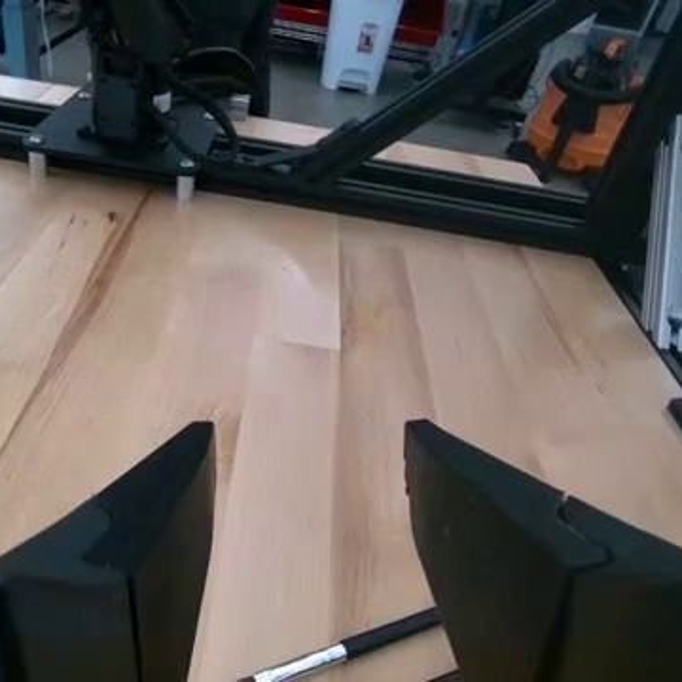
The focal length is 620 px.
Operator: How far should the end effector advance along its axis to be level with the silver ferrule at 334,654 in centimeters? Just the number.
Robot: 5.4
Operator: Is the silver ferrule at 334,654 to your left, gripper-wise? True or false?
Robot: false
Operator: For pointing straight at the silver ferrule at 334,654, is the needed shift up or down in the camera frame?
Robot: down
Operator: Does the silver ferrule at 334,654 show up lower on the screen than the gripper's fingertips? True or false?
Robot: true
